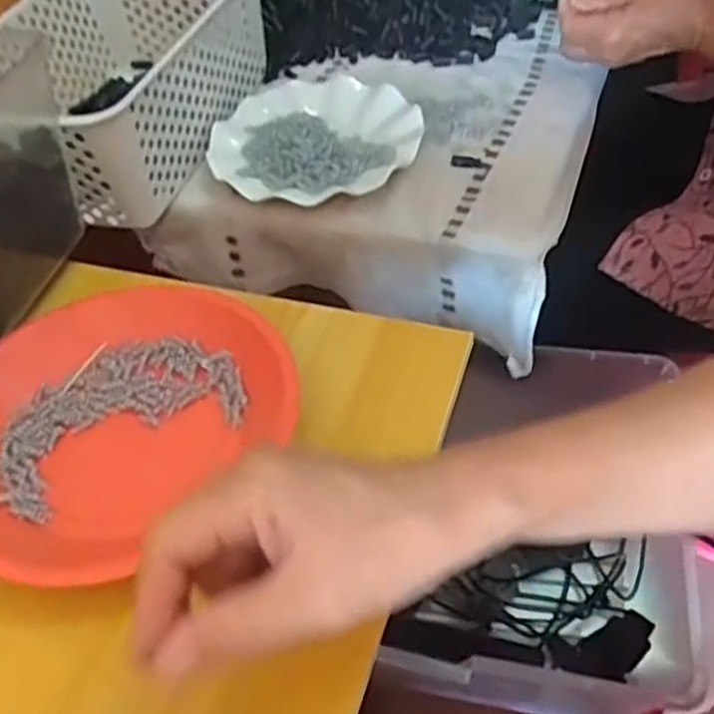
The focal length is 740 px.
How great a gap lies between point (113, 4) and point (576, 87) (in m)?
0.478

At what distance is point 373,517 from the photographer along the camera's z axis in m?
0.264

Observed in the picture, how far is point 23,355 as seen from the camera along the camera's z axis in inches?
17.21

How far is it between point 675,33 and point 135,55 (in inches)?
21.40

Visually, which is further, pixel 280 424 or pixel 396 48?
pixel 396 48

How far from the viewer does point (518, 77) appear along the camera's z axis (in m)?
0.716

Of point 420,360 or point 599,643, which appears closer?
point 420,360

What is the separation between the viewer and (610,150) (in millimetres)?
823

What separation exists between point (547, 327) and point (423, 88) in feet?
0.851

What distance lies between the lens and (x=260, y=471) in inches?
10.53

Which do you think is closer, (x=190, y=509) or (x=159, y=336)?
(x=190, y=509)

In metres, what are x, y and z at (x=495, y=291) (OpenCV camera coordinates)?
(0.108, -0.051, 0.580)

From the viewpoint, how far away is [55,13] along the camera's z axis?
72.3 centimetres

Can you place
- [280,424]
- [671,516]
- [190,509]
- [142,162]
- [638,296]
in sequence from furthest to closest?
[638,296]
[142,162]
[280,424]
[671,516]
[190,509]

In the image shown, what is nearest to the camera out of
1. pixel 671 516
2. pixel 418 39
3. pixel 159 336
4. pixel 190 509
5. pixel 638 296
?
pixel 190 509

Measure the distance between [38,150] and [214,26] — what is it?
0.241 m

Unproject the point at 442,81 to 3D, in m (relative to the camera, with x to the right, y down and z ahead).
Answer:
(0.082, -0.265, 0.715)

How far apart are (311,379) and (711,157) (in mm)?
483

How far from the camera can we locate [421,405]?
18.44 inches

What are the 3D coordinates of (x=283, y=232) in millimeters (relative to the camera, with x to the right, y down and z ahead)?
(-60, -102, 614)

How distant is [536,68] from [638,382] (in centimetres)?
31.9

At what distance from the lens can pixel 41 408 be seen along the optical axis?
0.433m

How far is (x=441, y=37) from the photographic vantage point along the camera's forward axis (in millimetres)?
758
